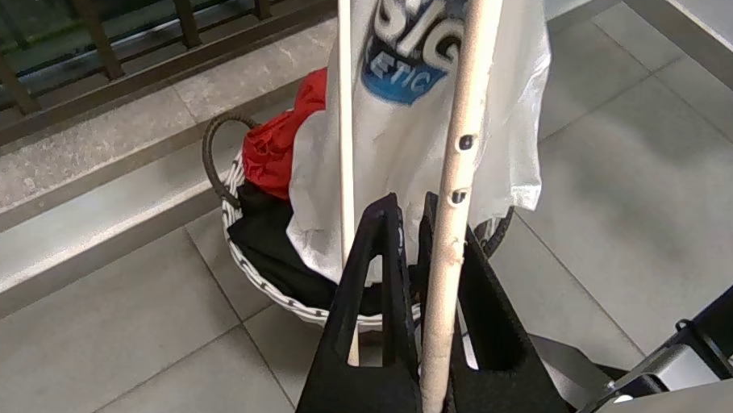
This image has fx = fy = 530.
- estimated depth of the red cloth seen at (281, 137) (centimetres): 74
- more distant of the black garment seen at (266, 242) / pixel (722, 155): pixel (722, 155)
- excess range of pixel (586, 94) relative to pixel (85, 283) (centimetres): 32
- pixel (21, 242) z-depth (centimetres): 84
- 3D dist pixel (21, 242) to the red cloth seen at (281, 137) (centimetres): 48
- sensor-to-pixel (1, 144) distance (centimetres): 76
